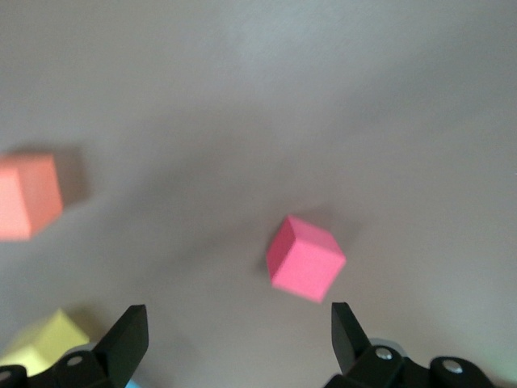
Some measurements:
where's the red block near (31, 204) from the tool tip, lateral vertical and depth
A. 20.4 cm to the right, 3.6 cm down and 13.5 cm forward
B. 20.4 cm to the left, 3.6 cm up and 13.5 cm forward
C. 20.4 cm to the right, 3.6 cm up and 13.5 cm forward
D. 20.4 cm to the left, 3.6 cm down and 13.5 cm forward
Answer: B. 20.4 cm to the left, 3.6 cm up and 13.5 cm forward
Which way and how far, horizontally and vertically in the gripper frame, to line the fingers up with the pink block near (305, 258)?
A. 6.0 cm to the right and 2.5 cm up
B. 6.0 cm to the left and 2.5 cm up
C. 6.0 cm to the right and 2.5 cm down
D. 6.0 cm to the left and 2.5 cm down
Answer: C. 6.0 cm to the right and 2.5 cm down
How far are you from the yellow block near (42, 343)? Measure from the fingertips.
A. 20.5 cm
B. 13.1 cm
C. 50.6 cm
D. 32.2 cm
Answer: D. 32.2 cm
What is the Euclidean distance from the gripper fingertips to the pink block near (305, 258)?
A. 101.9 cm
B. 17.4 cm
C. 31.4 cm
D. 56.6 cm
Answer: B. 17.4 cm
